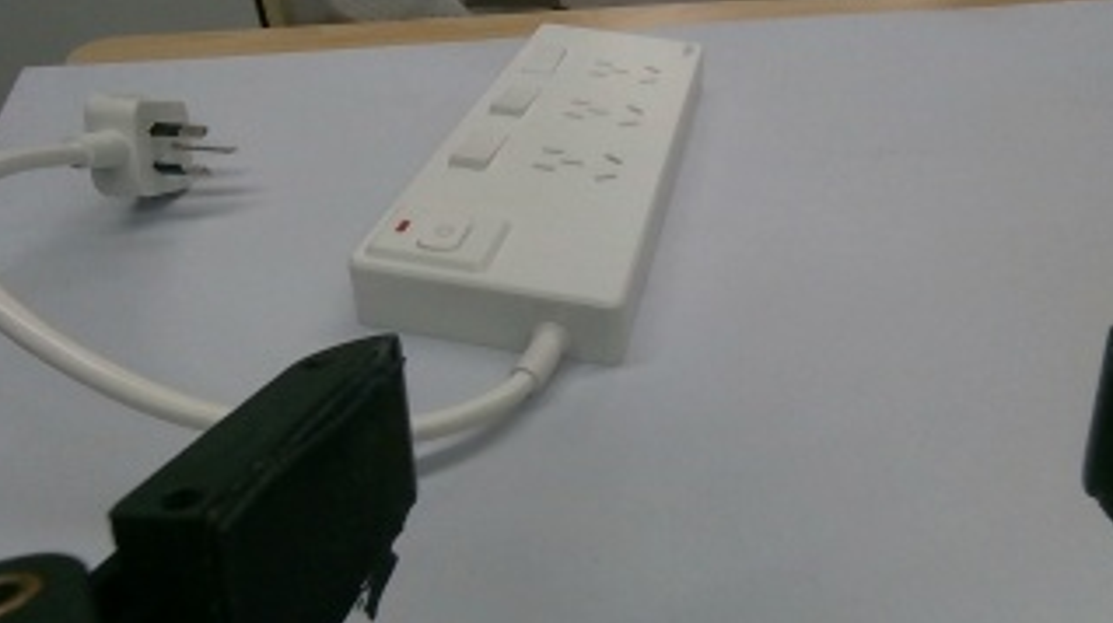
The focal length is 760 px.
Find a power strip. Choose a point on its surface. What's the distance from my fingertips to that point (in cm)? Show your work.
Where the fingertips would meet: pixel (734, 369), depth ≈ 11.4 cm
Power strip: pixel (505, 246), depth ≈ 24.6 cm
Forward = object depth - fingertip depth = 24.6 - 11.4 = 13.2 cm
Right of the fingertips ≈ -6.3 cm
Down from the fingertips ≈ -3.1 cm
Straight-line distance = √(forward² + right² + down²) = √(13.2² + (-6.3)² + (-3.1)²) = 15.0 cm
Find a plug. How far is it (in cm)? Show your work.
Position in the image: (155, 134)
Edges: (159, 103), (159, 194)
Size in the image = 194 - 103 = 91 px
Physical size ≈ 3.2 cm
Depth = focal length · physical size / size in the image = 760 · 3.2 / 91 = 26.7 cm
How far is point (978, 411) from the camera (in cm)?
23.9
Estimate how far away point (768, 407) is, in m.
0.23
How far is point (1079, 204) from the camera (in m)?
0.34
